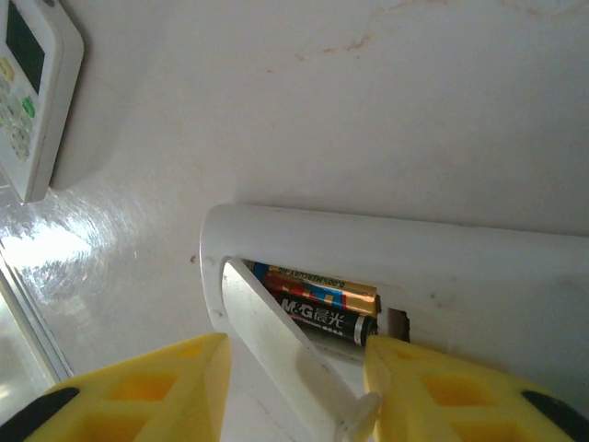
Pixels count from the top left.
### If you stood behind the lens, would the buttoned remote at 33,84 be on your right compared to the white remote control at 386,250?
no

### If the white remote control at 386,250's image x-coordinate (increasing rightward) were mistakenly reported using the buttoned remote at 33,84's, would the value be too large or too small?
too small

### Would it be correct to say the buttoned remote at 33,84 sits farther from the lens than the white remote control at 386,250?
yes

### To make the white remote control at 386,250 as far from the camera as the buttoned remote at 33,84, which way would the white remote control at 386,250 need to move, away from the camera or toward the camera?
away from the camera

